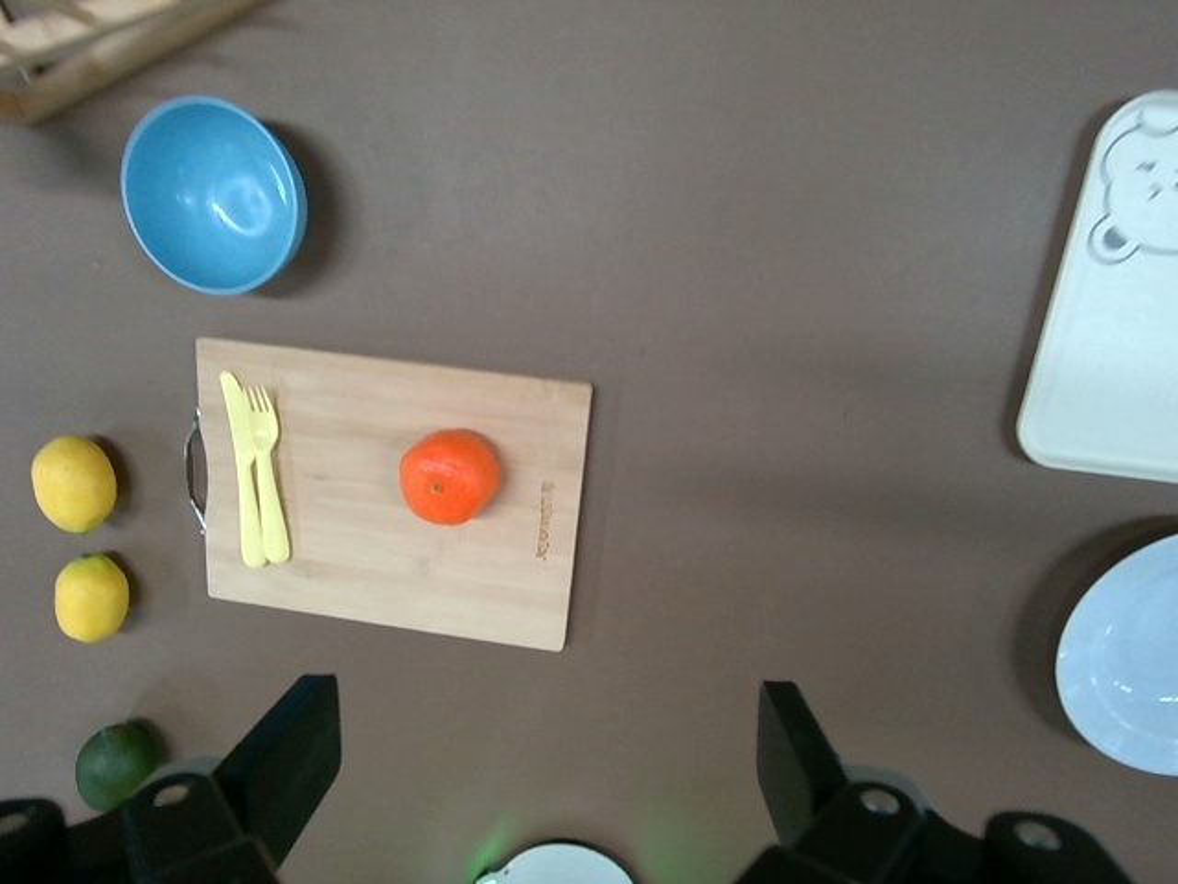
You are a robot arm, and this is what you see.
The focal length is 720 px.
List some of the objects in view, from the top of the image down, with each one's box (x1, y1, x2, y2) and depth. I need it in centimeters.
1. white plate: [1018, 90, 1178, 483]; 53.5 cm
2. blue bowl: [121, 96, 307, 295]; 54.7 cm
3. wooden cutting board: [197, 339, 591, 650]; 61.1 cm
4. yellow knife: [219, 372, 267, 567]; 62.0 cm
5. yellow fork: [245, 387, 291, 564]; 58.8 cm
6. yellow lemon: [31, 436, 118, 534]; 58.7 cm
7. white plate: [1057, 536, 1178, 775]; 57.4 cm
8. yellow lemon: [55, 554, 129, 643]; 61.9 cm
9. green lime: [75, 722, 160, 812]; 65.5 cm

